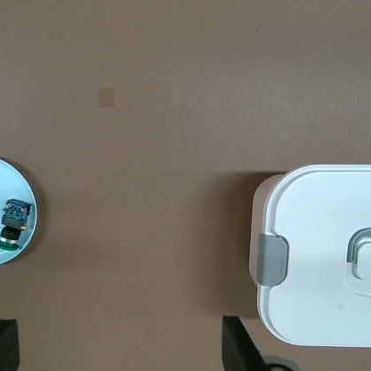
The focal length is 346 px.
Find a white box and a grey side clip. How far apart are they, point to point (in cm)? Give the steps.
White box: at (319, 243), depth ≈ 42.6 cm
Grey side clip: at (271, 259), depth ≈ 42.5 cm
Offset across the image ≈ 6.4 cm
Depth offset = 42.6 - 42.5 = 0.1 cm
Distance = sqrt(offset across the image^2 + depth offset^2) = sqrt(6.4^2 + 0.1^2) = 6.4 cm
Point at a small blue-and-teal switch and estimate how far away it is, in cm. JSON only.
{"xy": [14, 222], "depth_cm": 54.4}
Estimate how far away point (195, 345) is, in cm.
61.0
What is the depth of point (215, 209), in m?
0.58
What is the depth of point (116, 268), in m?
0.59
